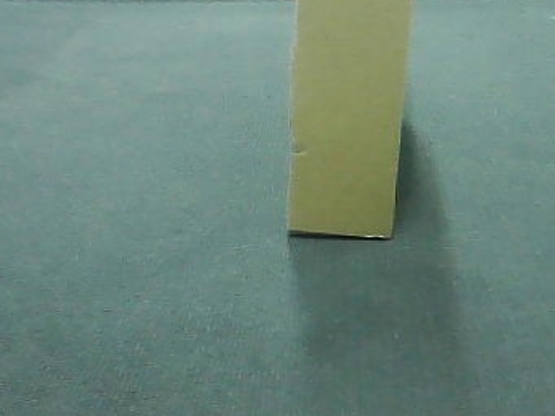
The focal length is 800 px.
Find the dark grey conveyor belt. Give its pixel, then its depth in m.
(48, 174), 0.528 m
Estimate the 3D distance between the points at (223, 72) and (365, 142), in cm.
40.7
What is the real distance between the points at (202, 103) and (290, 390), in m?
0.411
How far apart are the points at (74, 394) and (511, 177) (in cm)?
30.0
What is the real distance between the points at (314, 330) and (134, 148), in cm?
27.9
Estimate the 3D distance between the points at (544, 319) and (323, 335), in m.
0.096
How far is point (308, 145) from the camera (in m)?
0.391
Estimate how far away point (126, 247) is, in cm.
42.3
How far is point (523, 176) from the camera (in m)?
0.497
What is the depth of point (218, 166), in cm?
53.2
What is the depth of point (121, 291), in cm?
37.8
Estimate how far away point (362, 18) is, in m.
0.365
